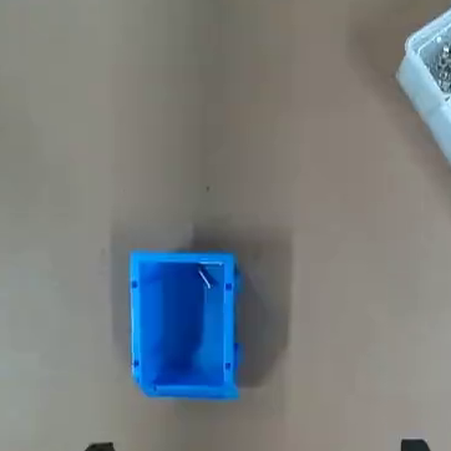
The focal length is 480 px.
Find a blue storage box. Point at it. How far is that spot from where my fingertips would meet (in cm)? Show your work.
Where the fingertips would meet: at (263, 444), depth ≈ 15.6 cm
Blue storage box: at (181, 292), depth ≈ 59.8 cm
Ahead = object depth − fingertip depth = 59.8 − 15.6 = 44.2 cm
Right of the fingertips ≈ -12.5 cm
Down from the fingertips ≈ -3.3 cm
Distance = √(ahead² + right² + down²) = √(44.2² + (-12.5)² + (-3.3)²) = 46.1 cm
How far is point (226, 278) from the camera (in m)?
0.518
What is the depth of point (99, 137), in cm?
58.3
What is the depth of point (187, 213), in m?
0.589
